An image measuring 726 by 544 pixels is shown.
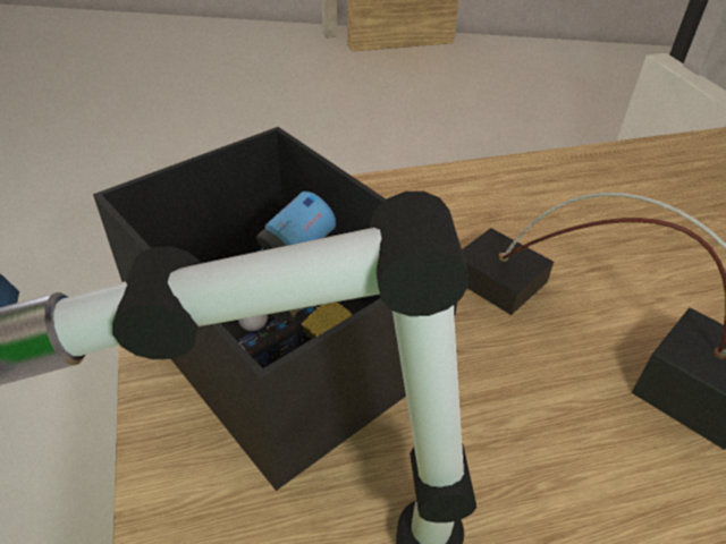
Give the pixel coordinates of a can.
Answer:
(277, 338)

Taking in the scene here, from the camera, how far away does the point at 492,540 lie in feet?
2.285

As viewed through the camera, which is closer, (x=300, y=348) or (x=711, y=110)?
(x=300, y=348)

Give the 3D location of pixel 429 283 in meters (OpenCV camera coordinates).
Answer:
(0.041, 0.007, 0.373)

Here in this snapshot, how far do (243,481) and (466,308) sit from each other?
1.439 feet

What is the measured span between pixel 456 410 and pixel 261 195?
608mm

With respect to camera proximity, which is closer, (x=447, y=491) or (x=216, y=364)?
(x=447, y=491)

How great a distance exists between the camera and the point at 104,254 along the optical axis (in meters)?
1.974

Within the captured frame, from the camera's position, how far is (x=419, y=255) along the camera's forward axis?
356mm

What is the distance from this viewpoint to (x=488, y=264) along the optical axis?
0.978 meters

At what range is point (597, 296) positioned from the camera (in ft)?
3.295

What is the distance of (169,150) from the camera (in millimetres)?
2464

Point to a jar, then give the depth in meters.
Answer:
[298,222], 0.791 meters

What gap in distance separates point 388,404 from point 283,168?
0.421 metres

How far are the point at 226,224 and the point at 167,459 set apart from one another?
384 mm

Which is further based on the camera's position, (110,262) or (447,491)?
(110,262)

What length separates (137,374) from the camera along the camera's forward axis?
85.8 centimetres

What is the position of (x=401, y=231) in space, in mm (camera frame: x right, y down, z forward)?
(23, -25, 373)

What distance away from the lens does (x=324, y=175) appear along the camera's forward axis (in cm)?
89.4
